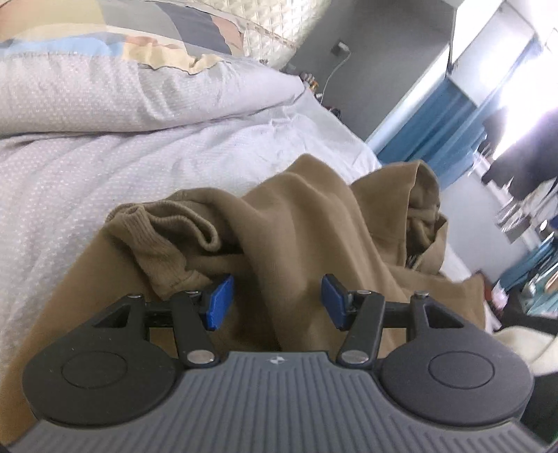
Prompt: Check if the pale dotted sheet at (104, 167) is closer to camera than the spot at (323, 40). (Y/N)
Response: Y

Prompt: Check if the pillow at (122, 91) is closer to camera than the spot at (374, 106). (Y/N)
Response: Y

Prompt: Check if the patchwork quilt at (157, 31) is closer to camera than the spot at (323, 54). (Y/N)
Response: Y

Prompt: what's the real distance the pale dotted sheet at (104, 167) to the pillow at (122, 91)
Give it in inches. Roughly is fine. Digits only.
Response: 4

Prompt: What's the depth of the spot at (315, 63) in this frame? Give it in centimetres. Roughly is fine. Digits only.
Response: 121

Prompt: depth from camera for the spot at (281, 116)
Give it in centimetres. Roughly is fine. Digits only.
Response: 57

